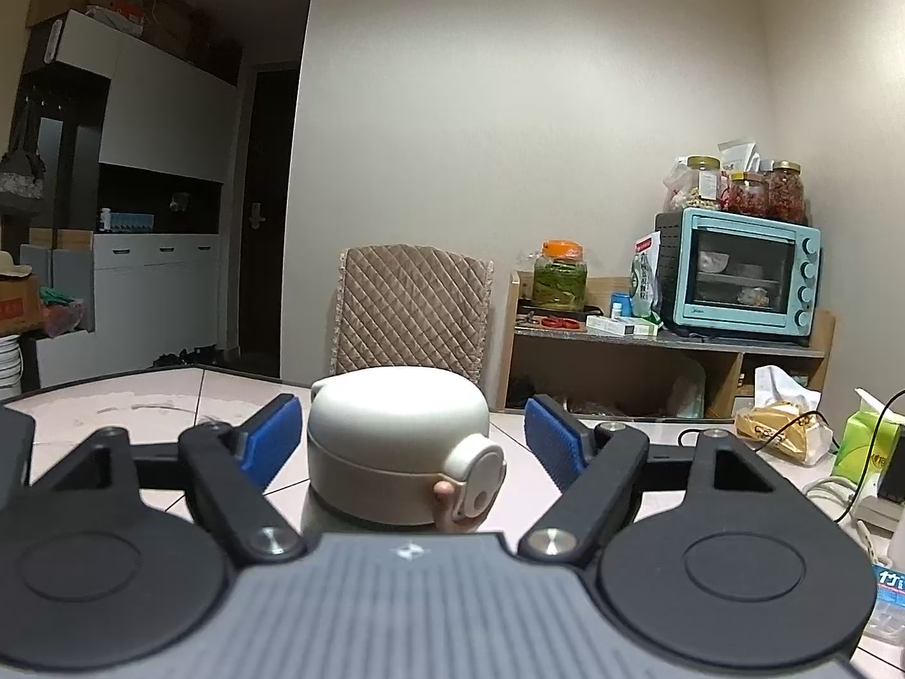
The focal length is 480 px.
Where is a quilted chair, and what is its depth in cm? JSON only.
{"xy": [410, 301], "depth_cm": 131.8}
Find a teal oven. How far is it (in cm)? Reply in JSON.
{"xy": [739, 279], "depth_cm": 102.9}
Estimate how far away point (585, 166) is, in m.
1.321
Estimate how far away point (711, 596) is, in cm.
4.2
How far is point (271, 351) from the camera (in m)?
3.210
